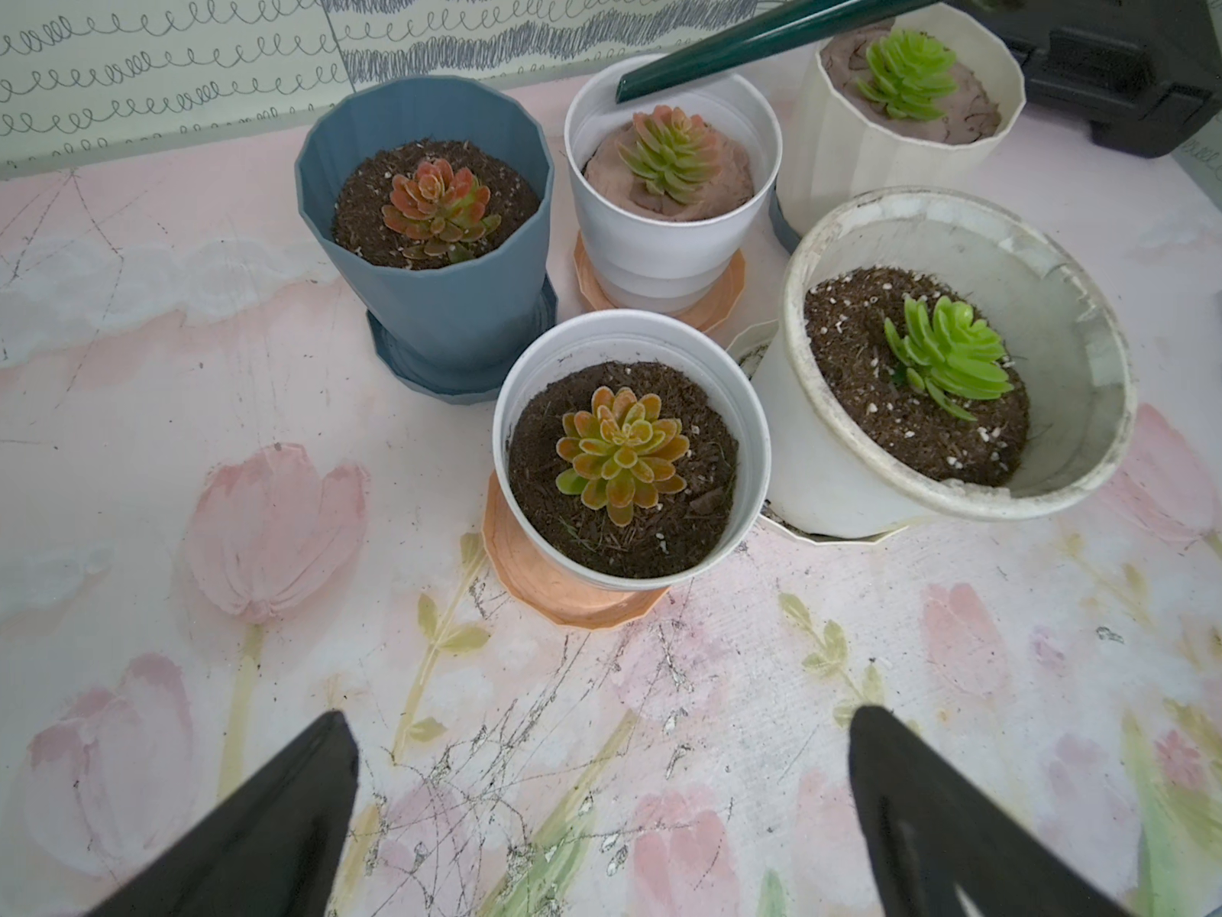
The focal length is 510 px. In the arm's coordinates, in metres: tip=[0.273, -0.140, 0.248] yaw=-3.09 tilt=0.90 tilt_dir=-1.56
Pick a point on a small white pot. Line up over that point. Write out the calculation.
Small white pot: pixel (620, 335)
Going straight down, the gripper lands at: (586, 710)
Offset right in the picture ≈ 0.015 m
Offset up in the picture ≈ 0.170 m
Picture right, in the arm's axes = (cos(yaw), sin(yaw)) = (cos(-3.09), sin(-3.09)) = (-0.999, -0.052)
Picture up, in the arm's axes = (-sin(yaw), cos(yaw)) = (0.052, -0.999)
Move = offset right · picture right + offset up · picture up = 0.015 · (-0.999, -0.052) + 0.170 · (0.052, -0.999) = (-0.006, -0.171) m
Goal = tip + move = (0.273, -0.140) + (-0.006, -0.171) = (0.267, -0.311) m
Distance to move = √((-0.006)² + (-0.171)²) = 0.171 m
Already lined up (within 0.02 m)? 0.171 ≥ 0.02, so no
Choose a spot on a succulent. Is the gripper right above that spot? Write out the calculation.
Succulent: pixel (620, 447)
Going straight down, the gripper lands at: (586, 710)
Offset right in the picture ≈ 0.013 m
Offset up in the picture ≈ 0.104 m
Picture right, in the arm's axes = (cos(yaw), sin(yaw)) = (cos(-3.09), sin(-3.09)) = (-0.999, -0.052)
Picture up, in the arm's axes = (-sin(yaw), cos(yaw)) = (0.052, -0.999)
Move = offset right · picture right + offset up · picture up = 0.013 · (-0.999, -0.052) + 0.104 · (0.052, -0.999) = (-0.008, -0.105) m
Goal = tip + move = (0.273, -0.140) + (-0.008, -0.105) = (0.265, -0.245) m
Distance to move = √((-0.008)² + (-0.105)²) = 0.105 m
Lined up (within 0.02 m)? 0.105 ≥ 0.02, so no
